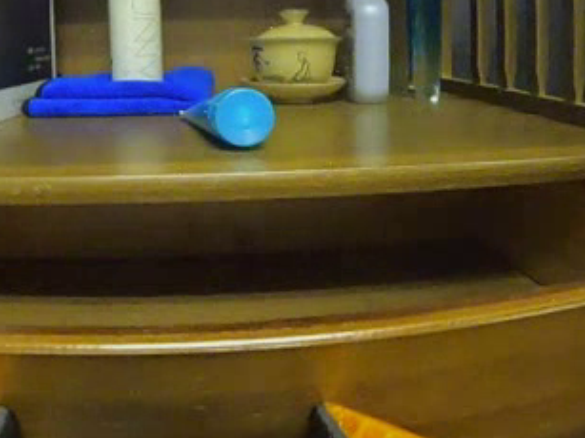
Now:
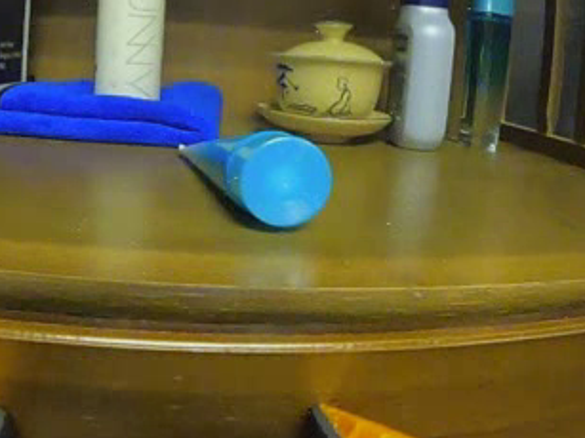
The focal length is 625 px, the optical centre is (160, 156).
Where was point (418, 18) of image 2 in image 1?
[359, 0]
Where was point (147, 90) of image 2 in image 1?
[153, 75]
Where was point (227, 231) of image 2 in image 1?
[214, 153]
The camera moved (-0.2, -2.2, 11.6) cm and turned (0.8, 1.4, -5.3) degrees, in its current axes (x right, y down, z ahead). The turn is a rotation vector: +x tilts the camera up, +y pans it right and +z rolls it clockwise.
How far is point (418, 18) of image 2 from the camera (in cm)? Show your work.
Match in image 1: (359, 0)
Lens distortion: too large to triangulate
Depth ~ 36.2 cm
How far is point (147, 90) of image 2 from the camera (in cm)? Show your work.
Match in image 1: (153, 75)
Lens distortion: too large to triangulate
Depth ~ 39.4 cm
